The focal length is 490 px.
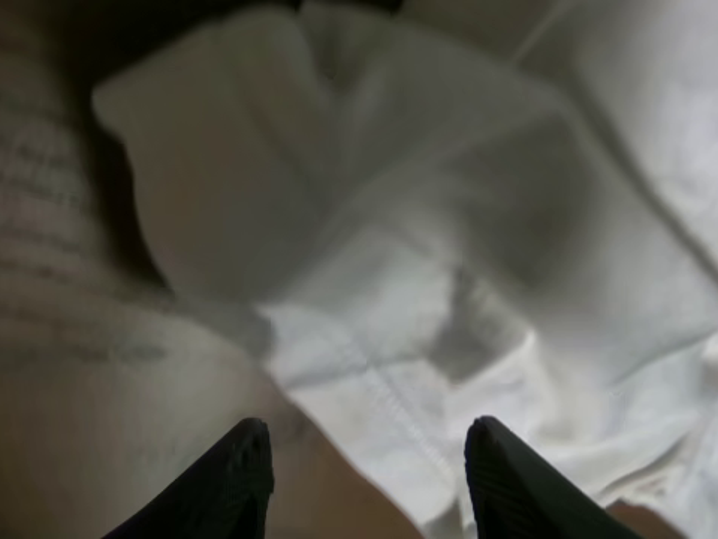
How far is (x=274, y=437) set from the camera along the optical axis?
0.123 meters

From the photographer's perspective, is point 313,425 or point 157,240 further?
point 313,425

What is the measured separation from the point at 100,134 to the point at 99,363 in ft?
0.156

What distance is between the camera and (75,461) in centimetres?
11.2

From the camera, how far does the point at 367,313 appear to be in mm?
104

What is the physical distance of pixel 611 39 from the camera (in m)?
0.089

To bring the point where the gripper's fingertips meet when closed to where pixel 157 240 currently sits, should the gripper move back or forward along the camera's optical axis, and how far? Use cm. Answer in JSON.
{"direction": "back", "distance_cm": 2.0}

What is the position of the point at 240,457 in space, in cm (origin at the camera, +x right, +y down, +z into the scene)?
(-1.9, 3.0, 7.8)

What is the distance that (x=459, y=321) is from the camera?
4.23 inches

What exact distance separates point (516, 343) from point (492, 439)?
3.3 cm

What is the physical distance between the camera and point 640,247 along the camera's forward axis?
10.0 cm

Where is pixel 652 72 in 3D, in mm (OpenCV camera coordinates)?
(58, -39, 94)

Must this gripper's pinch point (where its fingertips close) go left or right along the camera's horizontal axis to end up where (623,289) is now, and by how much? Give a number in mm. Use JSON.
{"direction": "right", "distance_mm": 54}

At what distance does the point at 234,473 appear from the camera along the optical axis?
7.4 cm

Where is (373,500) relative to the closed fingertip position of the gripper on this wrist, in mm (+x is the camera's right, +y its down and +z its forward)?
(3, 36, 51)

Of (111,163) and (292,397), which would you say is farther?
(292,397)

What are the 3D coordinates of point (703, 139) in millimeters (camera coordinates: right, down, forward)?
(77, -29, 106)

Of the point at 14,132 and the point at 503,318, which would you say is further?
the point at 503,318

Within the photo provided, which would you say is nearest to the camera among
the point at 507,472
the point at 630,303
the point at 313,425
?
the point at 507,472

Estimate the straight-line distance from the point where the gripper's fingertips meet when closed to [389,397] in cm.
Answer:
2.6

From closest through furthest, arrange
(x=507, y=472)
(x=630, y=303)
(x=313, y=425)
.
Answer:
(x=507, y=472) → (x=630, y=303) → (x=313, y=425)

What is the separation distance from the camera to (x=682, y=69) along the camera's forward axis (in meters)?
0.096

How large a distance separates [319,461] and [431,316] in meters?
0.056

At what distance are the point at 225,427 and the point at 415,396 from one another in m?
0.047

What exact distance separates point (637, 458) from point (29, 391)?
158 millimetres

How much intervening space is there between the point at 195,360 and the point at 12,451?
0.045 meters

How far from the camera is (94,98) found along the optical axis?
2.61 inches
